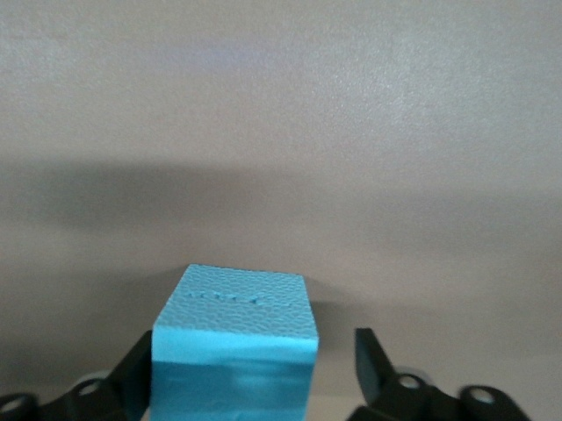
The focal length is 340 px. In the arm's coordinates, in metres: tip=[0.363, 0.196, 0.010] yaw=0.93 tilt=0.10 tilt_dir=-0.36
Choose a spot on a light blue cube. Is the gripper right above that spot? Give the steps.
Light blue cube: at (232, 337)
Where the gripper would land: (260, 335)
Gap right in the image ≈ -0.008 m
Gap up in the image ≈ 0.025 m
Image right, in the arm's axes = (cos(yaw), sin(yaw)) = (cos(0.93), sin(0.93)) = (0.598, 0.802)
Image up, in the arm's axes = (-sin(yaw), cos(yaw)) = (-0.802, 0.598)
Move = gap right × image right + gap up × image up = -0.008 × (0.598, 0.802) + 0.025 × (-0.802, 0.598) = (-0.025, 0.009) m
New position = tip + move = (0.363, 0.196) + (-0.025, 0.009) = (0.338, 0.205) m
Length of the move = √((-0.025)² + 0.009²) = 0.027 m
Lined up (within 0.02 m)? 0.027 ≥ 0.02, so no
